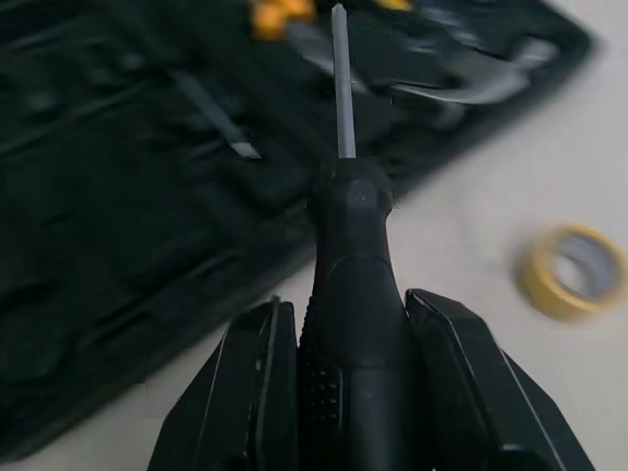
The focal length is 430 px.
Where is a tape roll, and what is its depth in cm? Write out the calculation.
Pixel: (577, 274)
Edge pixels: (552, 230), (596, 312)
Size in the image = sqrt((596 - 552)^2 + (312 - 230)^2) = 93 px
True size: about 4.5 cm
Distance from the camera = focal length * true size / size in the image = 430 * 4.5 / 93 = 20.8 cm
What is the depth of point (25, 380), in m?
0.165
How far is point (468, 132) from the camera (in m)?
0.235
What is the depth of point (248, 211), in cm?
20.0
